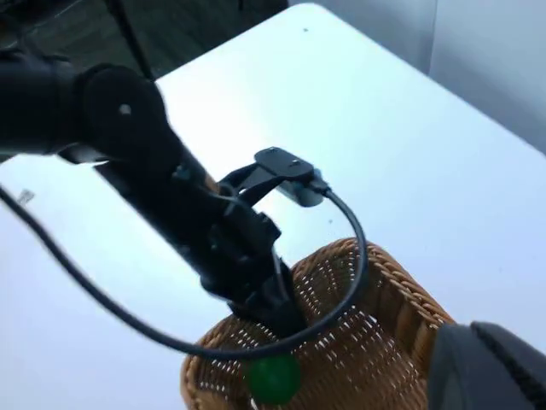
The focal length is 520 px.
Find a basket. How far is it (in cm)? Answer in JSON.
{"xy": [368, 363], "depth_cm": 50.8}
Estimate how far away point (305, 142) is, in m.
0.694
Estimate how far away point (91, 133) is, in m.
0.284
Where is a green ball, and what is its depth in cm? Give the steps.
Position in the image: (274, 377)
Edge pixels: (248, 385), (300, 376)
Size in pixels = sqrt((300 - 248)^2 + (385 - 376)^2) = 53 px
True size ≈ 5.0 cm
Distance = focal length * true size / size in pixels = 520 * 5.0 / 53 = 49.1 cm
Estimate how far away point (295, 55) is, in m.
0.793
